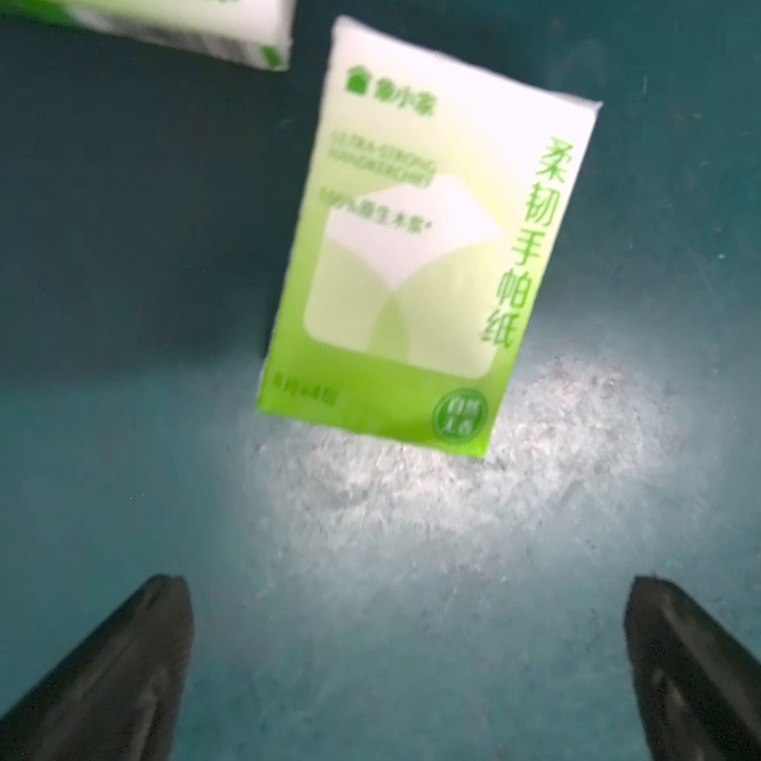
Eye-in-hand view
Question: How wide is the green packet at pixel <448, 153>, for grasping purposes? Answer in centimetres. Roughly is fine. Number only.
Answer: 5

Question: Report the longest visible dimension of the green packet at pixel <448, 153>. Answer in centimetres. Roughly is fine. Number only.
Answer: 7

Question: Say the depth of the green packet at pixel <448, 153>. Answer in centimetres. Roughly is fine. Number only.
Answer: 10

